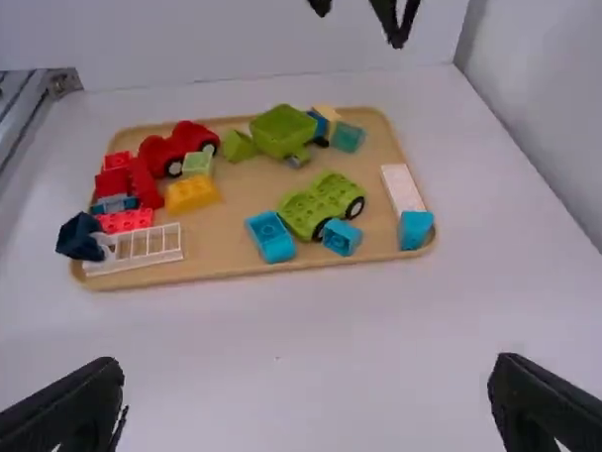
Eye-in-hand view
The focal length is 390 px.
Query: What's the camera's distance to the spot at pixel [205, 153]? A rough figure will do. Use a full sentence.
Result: The estimated depth of the spot at pixel [205, 153] from the camera is 48 cm.
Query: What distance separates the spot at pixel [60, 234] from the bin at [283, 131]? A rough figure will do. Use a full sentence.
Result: The 3D distance between the spot at pixel [60, 234] and the bin at [283, 131] comes to 26 cm.
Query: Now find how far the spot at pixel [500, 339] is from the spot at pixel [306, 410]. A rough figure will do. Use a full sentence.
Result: Measured point to point, the spot at pixel [306, 410] and the spot at pixel [500, 339] are 18 cm apart.
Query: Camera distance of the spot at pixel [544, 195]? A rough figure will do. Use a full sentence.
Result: Measured from the camera, the spot at pixel [544, 195] is 46 cm away.
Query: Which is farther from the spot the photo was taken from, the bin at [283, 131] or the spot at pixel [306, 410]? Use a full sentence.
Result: Between the bin at [283, 131] and the spot at pixel [306, 410], the object deeper in the scene is the bin at [283, 131].
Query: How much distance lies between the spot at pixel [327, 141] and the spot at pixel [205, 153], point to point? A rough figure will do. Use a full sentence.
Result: As the crow flies, the spot at pixel [327, 141] to the spot at pixel [205, 153] is 16 cm.
